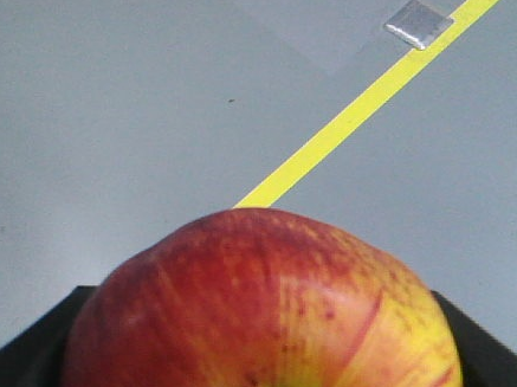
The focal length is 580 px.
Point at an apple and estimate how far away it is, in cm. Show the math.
Position in the image: (263, 350)
Edges: (65, 347), (454, 347)
Size in pixels = 454 - 65 = 389 px
Real size ≈ 6.0 cm
Distance = focal length * real size / size in pixels = 580 * 6.0 / 389 = 8.9 cm
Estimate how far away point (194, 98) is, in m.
1.430
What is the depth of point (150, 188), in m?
1.335
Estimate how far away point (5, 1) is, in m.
1.665
